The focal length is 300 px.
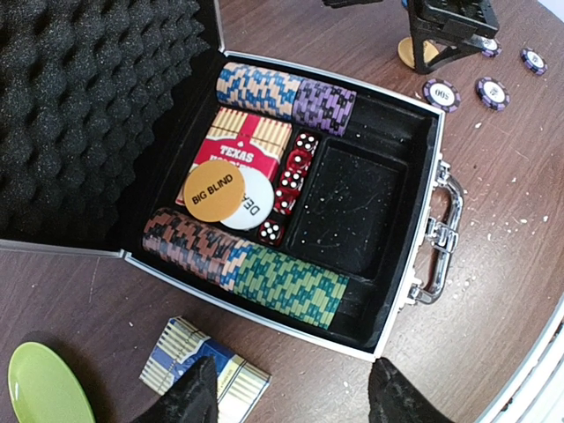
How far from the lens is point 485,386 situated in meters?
0.20

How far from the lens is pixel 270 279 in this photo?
187 mm

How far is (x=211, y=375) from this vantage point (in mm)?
89

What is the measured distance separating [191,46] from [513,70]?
1.164 feet

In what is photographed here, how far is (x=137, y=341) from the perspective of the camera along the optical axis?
0.23 m

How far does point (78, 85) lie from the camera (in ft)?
0.38

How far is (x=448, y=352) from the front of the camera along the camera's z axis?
0.21m

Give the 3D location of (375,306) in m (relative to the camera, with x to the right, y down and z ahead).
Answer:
(0.059, 0.059, 0.192)

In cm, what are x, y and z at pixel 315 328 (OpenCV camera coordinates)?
(1.8, 7.5, 19.7)

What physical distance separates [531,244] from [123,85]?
354 millimetres

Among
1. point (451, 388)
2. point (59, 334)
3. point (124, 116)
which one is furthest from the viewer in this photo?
point (59, 334)

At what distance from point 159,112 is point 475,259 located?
290mm

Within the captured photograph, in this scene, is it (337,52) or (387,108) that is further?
(337,52)

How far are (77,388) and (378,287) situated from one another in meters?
0.29

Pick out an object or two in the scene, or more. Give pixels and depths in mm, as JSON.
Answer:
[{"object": "orange BIG BLIND button", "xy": [211, 191], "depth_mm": 214}, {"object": "red card deck", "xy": [247, 141], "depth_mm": 227}, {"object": "blue card deck box", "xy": [186, 349], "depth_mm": 203}]

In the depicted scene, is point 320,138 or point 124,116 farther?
point 320,138

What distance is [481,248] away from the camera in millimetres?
221

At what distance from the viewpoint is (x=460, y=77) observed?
25.6 cm
